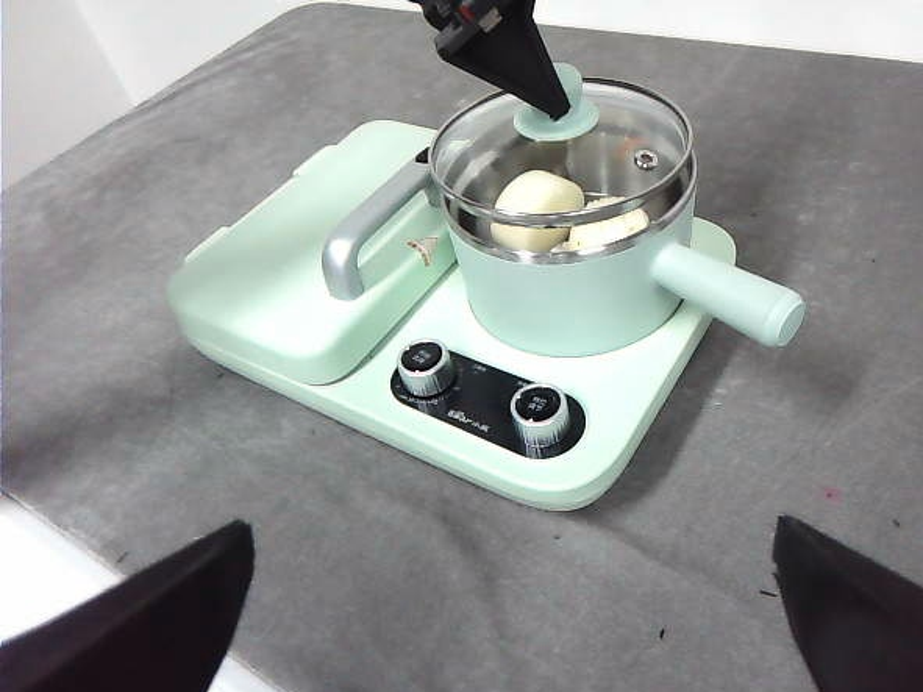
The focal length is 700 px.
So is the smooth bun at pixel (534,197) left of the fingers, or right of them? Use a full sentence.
To reach the smooth bun at pixel (534,197), the hand has to go right.

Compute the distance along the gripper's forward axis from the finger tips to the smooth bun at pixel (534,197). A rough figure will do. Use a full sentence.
Depth-wise, along the approach, the smooth bun at pixel (534,197) lies in front of the fingers by 0.33m.

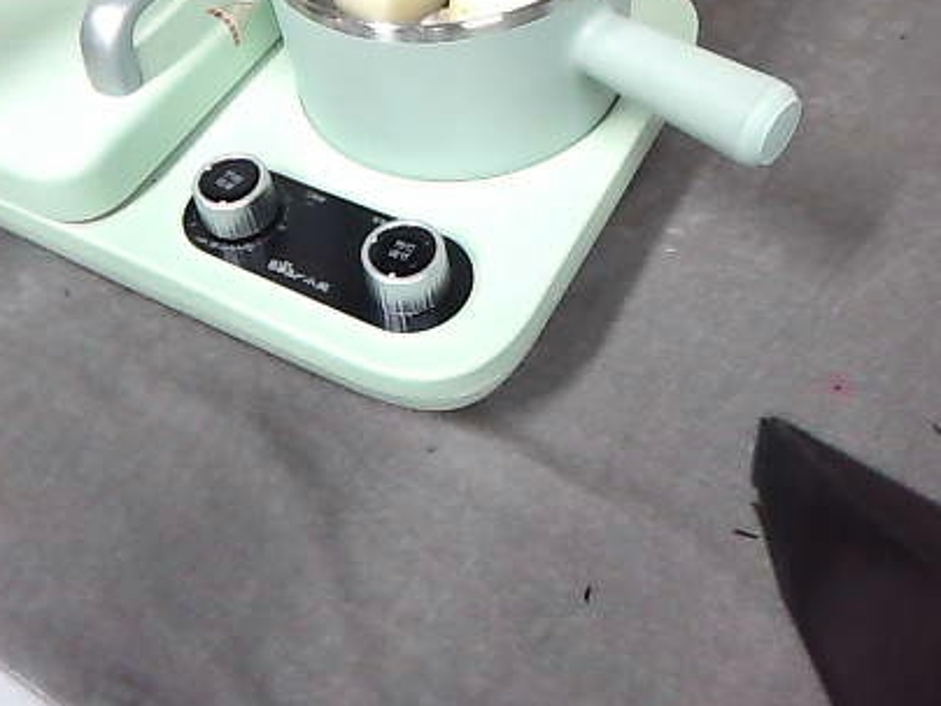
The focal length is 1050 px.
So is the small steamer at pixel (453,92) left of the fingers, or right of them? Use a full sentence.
To reach the small steamer at pixel (453,92), the hand has to go right.

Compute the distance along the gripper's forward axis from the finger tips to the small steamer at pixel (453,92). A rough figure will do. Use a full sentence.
Depth-wise, along the approach, the small steamer at pixel (453,92) lies in front of the fingers by 0.29m.

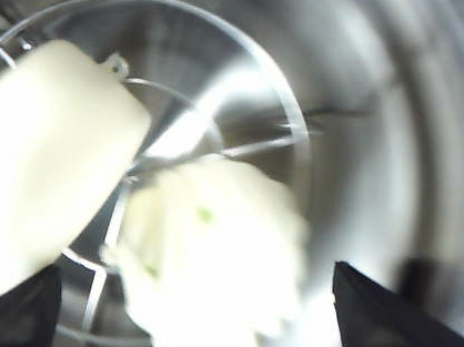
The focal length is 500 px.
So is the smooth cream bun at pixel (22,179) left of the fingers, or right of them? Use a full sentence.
To reach the smooth cream bun at pixel (22,179), the hand has to go left.

